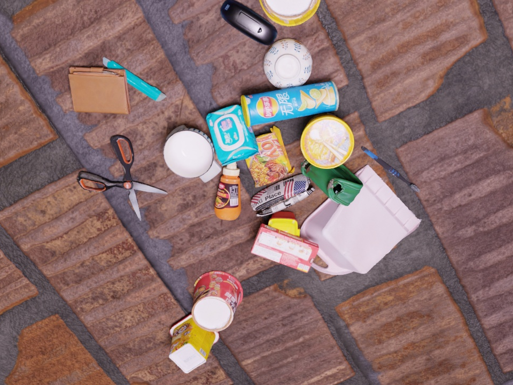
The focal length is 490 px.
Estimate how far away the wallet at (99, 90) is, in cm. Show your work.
Edges: (70, 90), (127, 90)
Real size parallel to the image plane ~ 13.4 cm
Size in the image = 127 - 70 = 57 px
Depth = focal length * real size / size in the image = 490 * 13.4 / 57 = 115.2 cm
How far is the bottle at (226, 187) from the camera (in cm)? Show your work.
Edges: (227, 164), (227, 220)
Real size parallel to the image plane ~ 13.9 cm
Size in the image = 220 - 164 = 56 px
Depth = focal length * real size / size in the image = 490 * 13.9 / 56 = 121.6 cm
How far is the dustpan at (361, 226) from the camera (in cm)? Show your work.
Edges: (312, 267), (394, 192)
Real size parallel to the image plane ~ 28.7 cm
Size in the image = sqrt((394 - 312)**2 + (267 - 192)**2) = 111 px
Depth = focal length * real size / size in the image = 490 * 28.7 / 111 = 126.7 cm
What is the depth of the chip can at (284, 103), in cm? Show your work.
Edges: (242, 111), (338, 95)
Real size parallel to the image plane ~ 21.8 cm
Size in the image = sqrt((338 - 242)**2 + (111 - 95)**2) = 97 px
Depth = focal length * real size / size in the image = 490 * 21.8 / 97 = 110.1 cm
